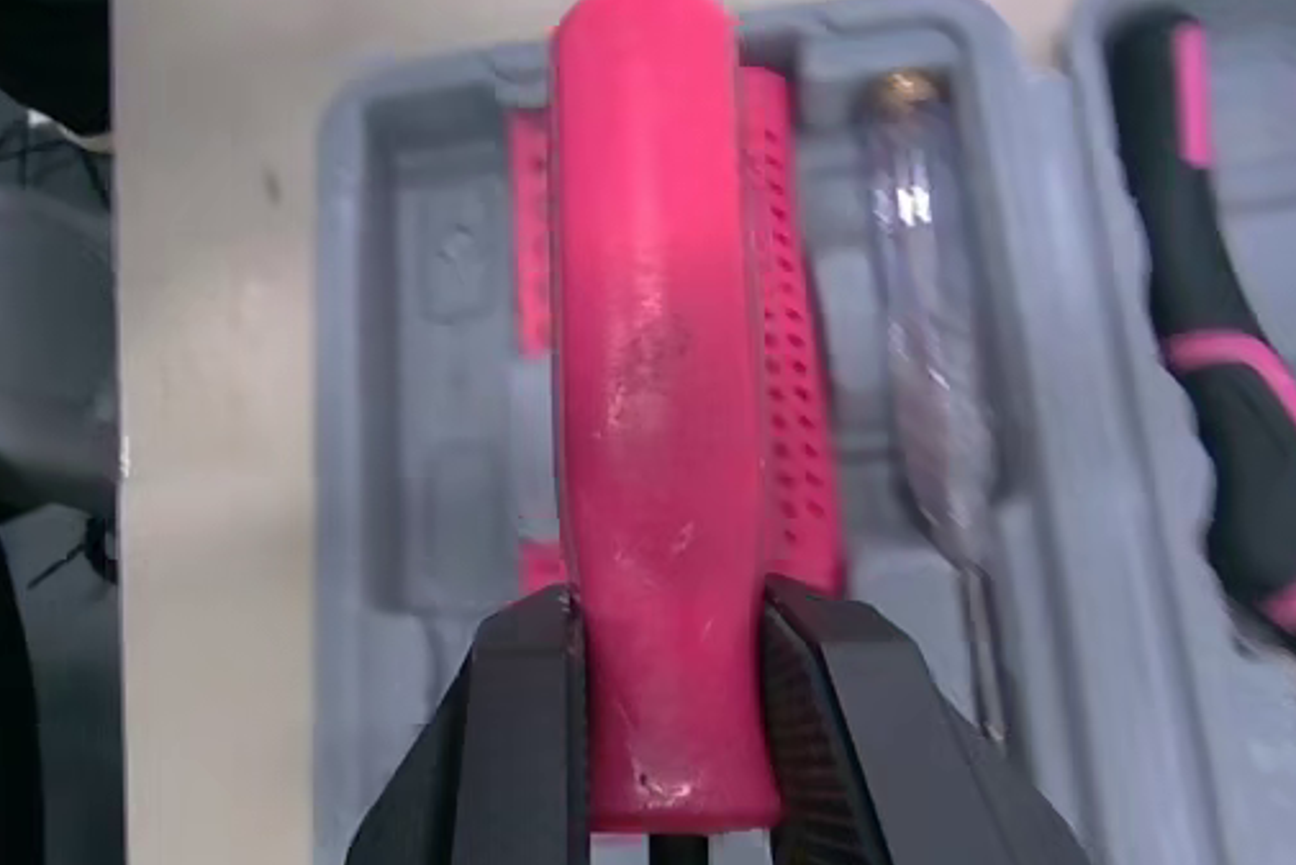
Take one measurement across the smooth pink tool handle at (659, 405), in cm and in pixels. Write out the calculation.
True size ≈ 1.9 cm
Edges: (561, 410), (761, 401)
Apparent size = sqrt((761 - 561)^2 + (410 - 401)^2) = 200 px
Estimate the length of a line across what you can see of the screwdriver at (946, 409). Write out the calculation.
True size ≈ 1.4 cm
Edges: (893, 416), (987, 405)
Apparent size = sqrt((987 - 893)^2 + (416 - 405)^2) = 95 px
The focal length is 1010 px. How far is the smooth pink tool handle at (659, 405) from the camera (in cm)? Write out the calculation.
Distance = focal length * true size / apparent size = 1010 * 1.9 / 200 = 9.6 cm
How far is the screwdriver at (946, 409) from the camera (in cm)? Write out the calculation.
Distance = focal length * true size / apparent size = 1010 * 1.4 / 95 = 14.9 cm
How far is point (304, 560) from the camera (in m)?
0.18
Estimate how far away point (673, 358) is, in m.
0.09
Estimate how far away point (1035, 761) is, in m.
0.14
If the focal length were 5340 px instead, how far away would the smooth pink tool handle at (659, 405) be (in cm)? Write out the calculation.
Distance = focal length * true size / apparent size = 5340 * 1.9 / 200 = 50.7 cm
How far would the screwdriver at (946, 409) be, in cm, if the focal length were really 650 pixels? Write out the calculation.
Distance = focal length * true size / apparent size = 650 * 1.4 / 95 = 9.6 cm
